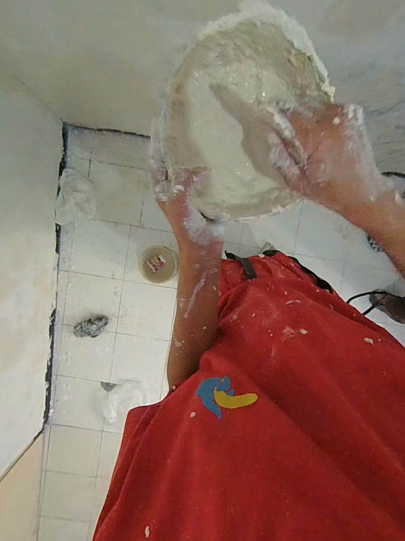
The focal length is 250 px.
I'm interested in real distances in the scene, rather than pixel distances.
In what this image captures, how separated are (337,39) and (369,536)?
0.85 metres

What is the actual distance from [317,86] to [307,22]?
461 mm

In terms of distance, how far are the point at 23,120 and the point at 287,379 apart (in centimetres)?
136.4

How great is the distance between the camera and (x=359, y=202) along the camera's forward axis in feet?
0.78

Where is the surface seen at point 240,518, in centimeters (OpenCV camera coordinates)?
(2.2, 14.3, 14.4)

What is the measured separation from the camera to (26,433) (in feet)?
4.09

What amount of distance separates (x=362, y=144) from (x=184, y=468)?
0.31m

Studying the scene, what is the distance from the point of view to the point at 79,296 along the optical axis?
1418 millimetres

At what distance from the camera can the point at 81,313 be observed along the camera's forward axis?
4.701 feet

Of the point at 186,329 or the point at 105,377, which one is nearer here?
the point at 186,329

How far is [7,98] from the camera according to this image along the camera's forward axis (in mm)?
947

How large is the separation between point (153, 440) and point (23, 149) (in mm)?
1290

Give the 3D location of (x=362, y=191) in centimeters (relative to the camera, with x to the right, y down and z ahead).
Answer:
(14.9, -7.4, 23.3)

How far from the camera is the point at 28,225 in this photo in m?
1.15

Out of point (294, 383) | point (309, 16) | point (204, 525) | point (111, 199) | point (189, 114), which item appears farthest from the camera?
point (111, 199)

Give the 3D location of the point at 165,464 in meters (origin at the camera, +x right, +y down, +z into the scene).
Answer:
(-0.030, 0.157, 0.202)

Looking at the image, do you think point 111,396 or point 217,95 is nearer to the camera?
point 217,95

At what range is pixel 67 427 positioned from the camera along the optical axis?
153.0cm

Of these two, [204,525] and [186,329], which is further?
[186,329]

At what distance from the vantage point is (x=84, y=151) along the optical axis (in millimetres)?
1336

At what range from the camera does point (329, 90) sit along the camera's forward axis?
26.0 centimetres

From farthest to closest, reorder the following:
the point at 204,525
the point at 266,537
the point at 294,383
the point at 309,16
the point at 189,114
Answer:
the point at 309,16, the point at 189,114, the point at 294,383, the point at 204,525, the point at 266,537

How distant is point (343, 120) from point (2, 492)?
1.85m
